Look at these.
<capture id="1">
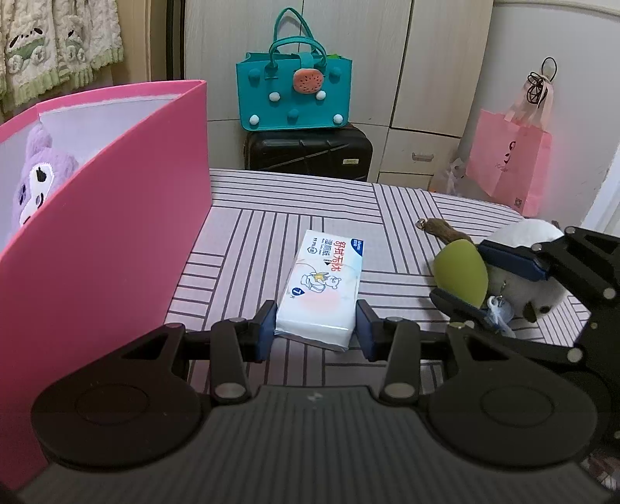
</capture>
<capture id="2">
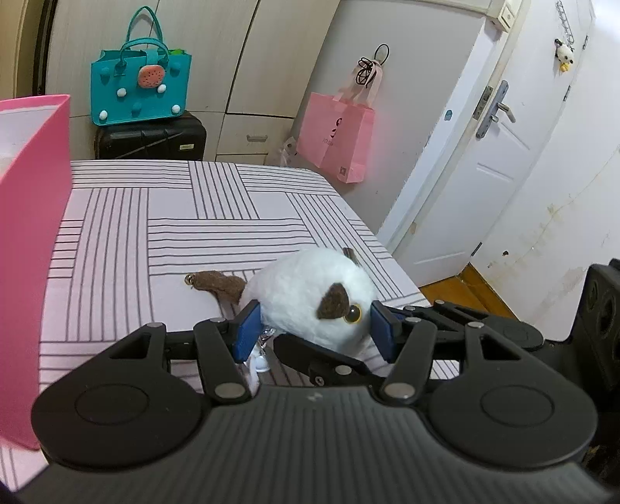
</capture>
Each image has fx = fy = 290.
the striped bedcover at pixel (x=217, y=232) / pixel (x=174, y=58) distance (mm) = 659
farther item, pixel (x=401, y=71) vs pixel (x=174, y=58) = pixel (x=401, y=71)
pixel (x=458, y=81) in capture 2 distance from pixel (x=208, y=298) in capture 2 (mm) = 803
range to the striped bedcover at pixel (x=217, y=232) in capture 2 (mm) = 282
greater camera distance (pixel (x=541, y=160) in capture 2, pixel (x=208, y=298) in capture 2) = pixel (x=541, y=160) in capture 2
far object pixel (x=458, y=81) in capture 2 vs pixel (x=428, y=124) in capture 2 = pixel (x=428, y=124) in capture 2
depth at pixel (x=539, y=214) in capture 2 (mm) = 1223
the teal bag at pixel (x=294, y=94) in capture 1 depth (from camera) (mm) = 671
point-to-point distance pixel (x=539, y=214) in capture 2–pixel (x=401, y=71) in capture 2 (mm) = 1128
